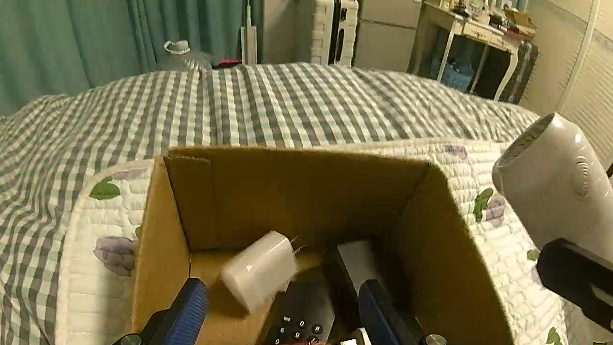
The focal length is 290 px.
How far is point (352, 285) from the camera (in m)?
0.21
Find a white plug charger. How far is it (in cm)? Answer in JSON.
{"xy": [259, 269], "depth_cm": 20.4}
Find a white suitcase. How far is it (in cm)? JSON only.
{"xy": [331, 26], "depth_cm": 139.1}
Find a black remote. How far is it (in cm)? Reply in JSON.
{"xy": [302, 317], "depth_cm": 20.3}
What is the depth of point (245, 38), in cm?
179.0
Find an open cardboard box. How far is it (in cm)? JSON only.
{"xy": [292, 159], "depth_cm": 17.7}
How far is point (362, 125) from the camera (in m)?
0.32
